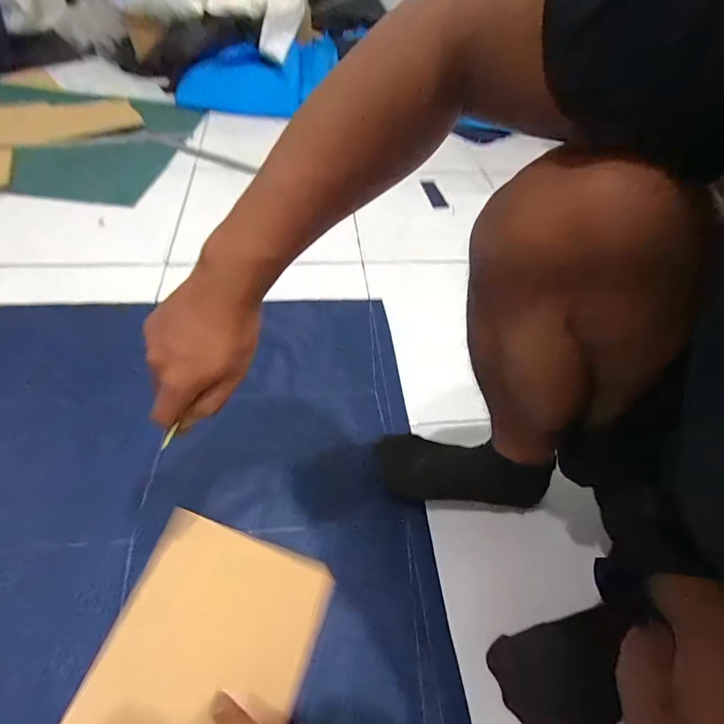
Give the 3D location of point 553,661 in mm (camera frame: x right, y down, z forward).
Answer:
(212, 331, 450)

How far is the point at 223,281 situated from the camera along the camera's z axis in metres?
0.29

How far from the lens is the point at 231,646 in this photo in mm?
474

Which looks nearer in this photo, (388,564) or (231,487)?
(388,564)

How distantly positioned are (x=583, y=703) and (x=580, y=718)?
0.01 m

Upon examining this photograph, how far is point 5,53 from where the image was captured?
1302mm

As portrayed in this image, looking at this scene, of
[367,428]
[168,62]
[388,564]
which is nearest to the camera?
[388,564]

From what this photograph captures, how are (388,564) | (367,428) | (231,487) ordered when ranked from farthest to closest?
(367,428), (231,487), (388,564)

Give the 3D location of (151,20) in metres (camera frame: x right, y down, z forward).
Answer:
(-0.707, -1.148, 1.368)

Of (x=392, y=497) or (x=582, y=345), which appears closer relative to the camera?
(x=582, y=345)

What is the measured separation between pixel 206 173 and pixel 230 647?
3.422ft

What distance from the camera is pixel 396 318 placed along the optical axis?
3.361ft

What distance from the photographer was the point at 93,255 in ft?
3.27

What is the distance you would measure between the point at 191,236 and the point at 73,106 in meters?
0.63

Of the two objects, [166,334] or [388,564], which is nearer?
[166,334]

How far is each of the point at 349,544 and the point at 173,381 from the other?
1.061 ft

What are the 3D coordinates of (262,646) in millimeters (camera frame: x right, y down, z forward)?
(-118, 337, 481)

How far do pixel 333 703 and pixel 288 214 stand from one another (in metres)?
0.48

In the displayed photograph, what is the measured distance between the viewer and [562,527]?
544 mm

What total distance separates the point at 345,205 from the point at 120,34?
1817 mm

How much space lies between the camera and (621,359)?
0.904 ft

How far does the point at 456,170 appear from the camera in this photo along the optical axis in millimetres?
1059

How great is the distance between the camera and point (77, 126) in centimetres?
123.3
